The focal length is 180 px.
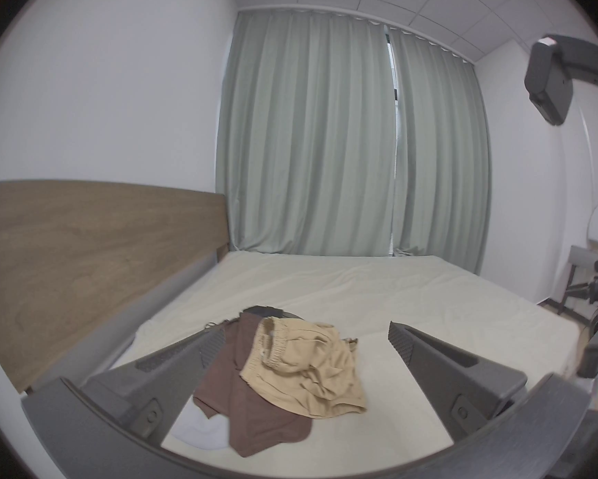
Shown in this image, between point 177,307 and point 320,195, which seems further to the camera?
point 320,195

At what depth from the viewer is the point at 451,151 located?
131.1 cm

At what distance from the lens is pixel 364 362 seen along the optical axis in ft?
1.40

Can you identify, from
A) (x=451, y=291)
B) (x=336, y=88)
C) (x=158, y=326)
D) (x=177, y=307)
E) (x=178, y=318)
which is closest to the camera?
(x=158, y=326)

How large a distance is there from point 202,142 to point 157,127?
1.609 ft

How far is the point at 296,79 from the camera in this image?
119.9cm

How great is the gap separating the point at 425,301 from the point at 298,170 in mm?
1225

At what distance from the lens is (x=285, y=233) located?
145.0 cm

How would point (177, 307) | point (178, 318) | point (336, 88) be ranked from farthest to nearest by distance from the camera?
point (336, 88) → point (177, 307) → point (178, 318)

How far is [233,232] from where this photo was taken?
1416 millimetres

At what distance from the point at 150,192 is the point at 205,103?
2.913ft

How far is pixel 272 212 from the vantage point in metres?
1.42

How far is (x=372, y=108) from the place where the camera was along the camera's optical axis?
49.40 inches

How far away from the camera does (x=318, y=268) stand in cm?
116.5

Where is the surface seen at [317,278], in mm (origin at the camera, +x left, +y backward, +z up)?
(-103, -1007, -224)

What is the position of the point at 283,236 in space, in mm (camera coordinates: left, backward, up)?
(126, -1459, 24)

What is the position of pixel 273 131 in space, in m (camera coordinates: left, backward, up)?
(0.205, -1.286, 0.865)

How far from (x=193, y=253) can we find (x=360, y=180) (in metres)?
1.33

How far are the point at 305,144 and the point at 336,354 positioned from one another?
1376 mm

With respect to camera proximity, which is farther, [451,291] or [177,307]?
[451,291]

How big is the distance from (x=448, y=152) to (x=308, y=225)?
1.58 metres

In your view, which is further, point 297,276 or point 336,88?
point 336,88

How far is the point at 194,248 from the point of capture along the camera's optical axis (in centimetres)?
90.2
